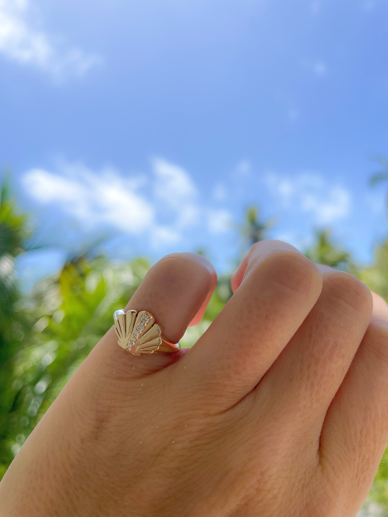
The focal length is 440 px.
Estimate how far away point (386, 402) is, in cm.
10.2
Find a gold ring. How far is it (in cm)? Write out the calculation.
Position in the image: (140, 333)
Edges: (113, 317), (174, 352)
Size in pixels = √((174 - 113)² + (352 - 317)²) = 70 px
Actual size ≈ 1.7 cm
Depth = focal length × actual size / size in pixels = 440 × 1.7 / 70 = 10.7 cm
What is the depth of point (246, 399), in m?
0.099
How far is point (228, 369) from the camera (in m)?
0.095
